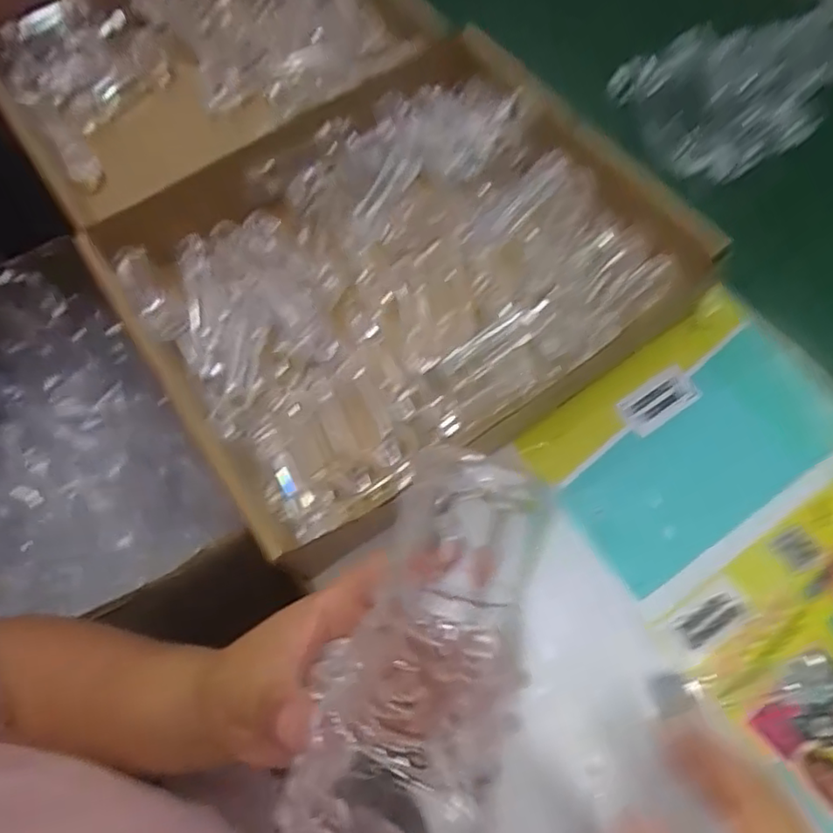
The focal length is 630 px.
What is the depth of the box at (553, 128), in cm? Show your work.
Opposite edges: (183, 424), (621, 148)
Physical size ≈ 34.2 cm
Apparent size = √((621 - 183)² + (424 - 148)²) = 518 px
Distance = focal length · physical size / apparent size = 630 · 34.2 / 518 = 41.6 cm
